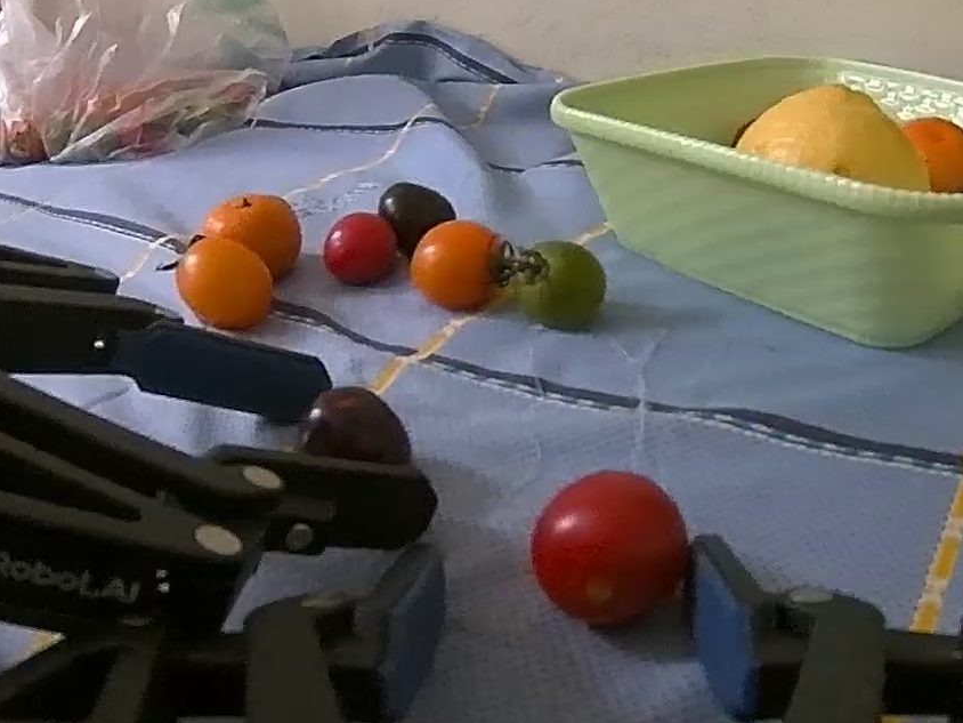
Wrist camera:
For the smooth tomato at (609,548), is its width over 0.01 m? yes
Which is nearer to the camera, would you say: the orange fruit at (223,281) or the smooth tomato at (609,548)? the smooth tomato
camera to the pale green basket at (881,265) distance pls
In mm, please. about 216 mm
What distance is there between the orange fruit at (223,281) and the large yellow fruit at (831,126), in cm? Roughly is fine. about 19 cm
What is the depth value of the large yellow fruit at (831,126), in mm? about 233 mm
